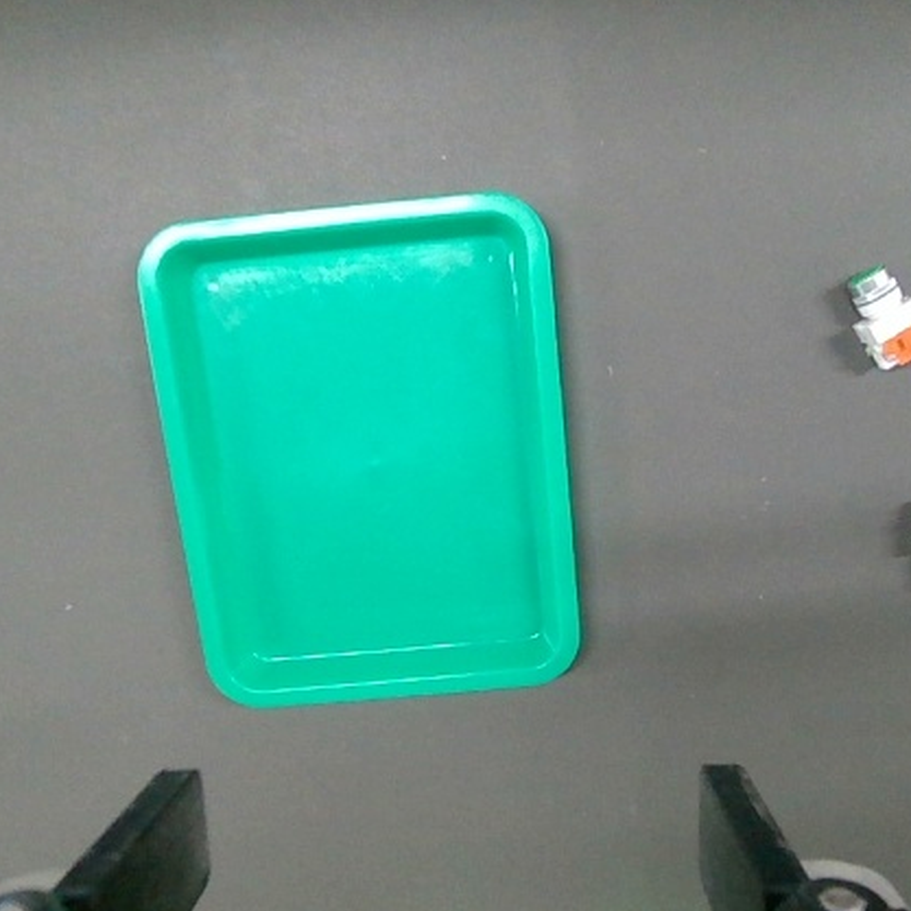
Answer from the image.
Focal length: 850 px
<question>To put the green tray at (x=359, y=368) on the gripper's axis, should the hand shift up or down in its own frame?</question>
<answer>The gripper should go up.</answer>
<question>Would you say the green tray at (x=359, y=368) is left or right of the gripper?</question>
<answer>Left.</answer>
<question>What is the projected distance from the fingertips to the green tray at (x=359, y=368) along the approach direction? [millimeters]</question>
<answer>423 mm from the fingertips.</answer>
